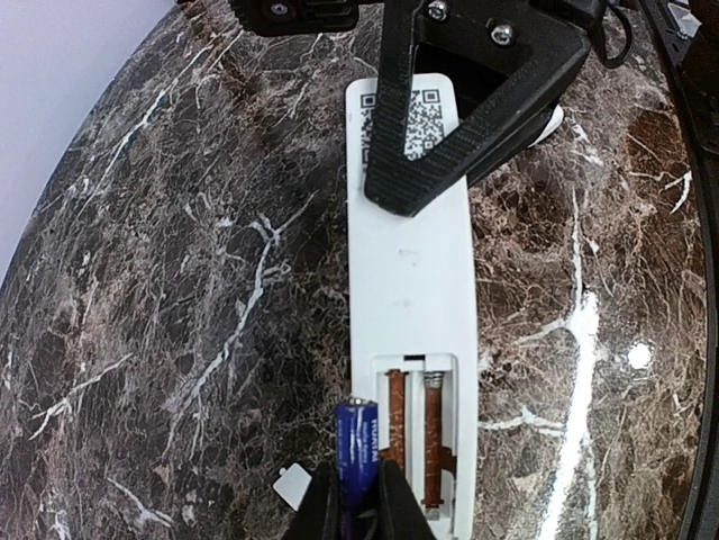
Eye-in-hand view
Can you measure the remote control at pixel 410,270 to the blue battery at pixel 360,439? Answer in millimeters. approx. 46 mm
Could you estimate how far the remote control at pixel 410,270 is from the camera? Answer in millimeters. approx. 104 mm
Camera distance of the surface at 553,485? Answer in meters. approx. 0.184 m
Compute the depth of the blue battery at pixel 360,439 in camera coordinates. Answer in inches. approx. 3.3 in
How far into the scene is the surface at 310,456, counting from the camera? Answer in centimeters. approx. 22.0 cm
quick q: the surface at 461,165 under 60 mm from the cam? no
